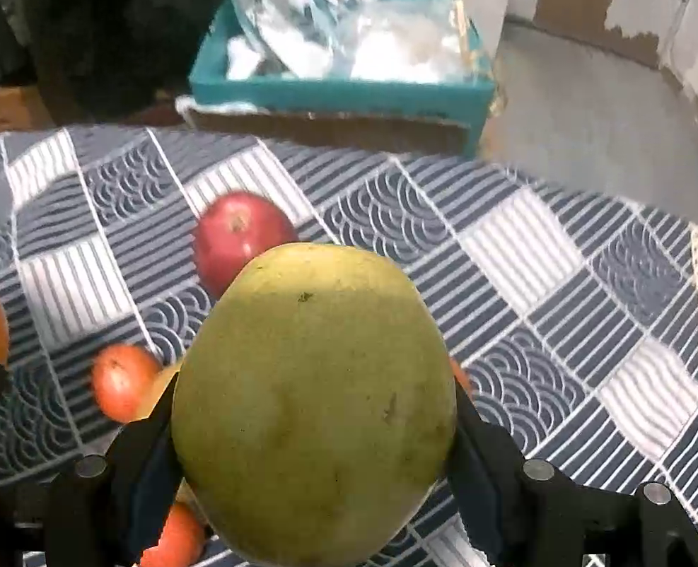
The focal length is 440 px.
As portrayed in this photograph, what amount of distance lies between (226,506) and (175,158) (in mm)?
314

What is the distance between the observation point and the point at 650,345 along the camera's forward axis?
0.266 metres

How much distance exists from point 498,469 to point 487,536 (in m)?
0.014

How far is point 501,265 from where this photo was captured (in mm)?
304

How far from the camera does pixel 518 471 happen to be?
76 millimetres

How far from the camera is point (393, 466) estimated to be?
78 mm

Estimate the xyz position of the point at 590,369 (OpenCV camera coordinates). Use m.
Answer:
(0.168, 0.060, 0.265)

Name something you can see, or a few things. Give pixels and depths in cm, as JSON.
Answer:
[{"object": "green mango", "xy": [316, 406], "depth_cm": 7.5}]

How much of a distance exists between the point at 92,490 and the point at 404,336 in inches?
2.63

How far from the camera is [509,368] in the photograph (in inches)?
10.68

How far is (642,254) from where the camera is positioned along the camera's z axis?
299mm

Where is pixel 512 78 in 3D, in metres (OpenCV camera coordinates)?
(0.488, -0.593, 1.115)

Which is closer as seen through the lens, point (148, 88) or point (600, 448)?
point (600, 448)

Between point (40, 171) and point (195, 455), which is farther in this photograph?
point (40, 171)

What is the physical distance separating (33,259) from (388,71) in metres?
0.419

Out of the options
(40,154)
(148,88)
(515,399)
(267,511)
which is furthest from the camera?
(148,88)

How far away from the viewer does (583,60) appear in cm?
122.4

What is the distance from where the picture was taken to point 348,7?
497 mm
